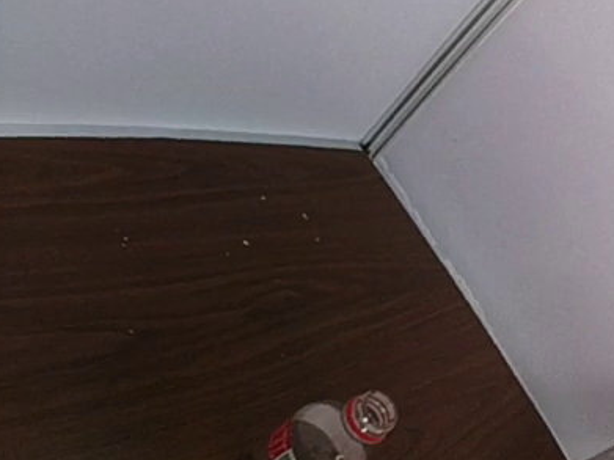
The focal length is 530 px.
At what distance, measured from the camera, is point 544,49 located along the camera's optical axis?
69.5 centimetres

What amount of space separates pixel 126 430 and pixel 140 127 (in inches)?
14.37

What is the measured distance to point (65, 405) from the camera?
1.152 ft

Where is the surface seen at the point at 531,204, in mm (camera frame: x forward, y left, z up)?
(725, -328, 40)

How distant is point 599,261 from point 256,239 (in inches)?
18.26

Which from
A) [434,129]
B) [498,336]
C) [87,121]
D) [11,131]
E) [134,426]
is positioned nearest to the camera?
[134,426]

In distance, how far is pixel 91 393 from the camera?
14.58 inches

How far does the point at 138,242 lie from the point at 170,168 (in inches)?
4.80

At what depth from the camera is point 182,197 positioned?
563mm

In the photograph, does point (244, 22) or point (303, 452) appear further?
point (244, 22)

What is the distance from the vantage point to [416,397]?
55.3 centimetres

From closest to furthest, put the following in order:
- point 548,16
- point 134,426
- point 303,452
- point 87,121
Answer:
1. point 303,452
2. point 134,426
3. point 87,121
4. point 548,16

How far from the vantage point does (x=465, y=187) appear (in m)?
0.805

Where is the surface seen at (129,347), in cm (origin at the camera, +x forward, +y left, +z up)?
(41.5, 14.8, -9.5)

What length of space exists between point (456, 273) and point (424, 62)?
34.1cm

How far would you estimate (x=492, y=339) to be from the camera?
0.712 metres

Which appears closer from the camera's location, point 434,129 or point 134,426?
point 134,426

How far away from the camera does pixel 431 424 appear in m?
0.537

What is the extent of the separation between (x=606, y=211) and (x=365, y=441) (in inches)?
20.89

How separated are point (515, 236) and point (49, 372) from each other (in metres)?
0.645

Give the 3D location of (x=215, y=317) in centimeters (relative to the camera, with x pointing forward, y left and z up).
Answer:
(48.3, 8.5, -8.1)

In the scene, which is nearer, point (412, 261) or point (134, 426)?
point (134, 426)

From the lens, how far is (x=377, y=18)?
2.180ft
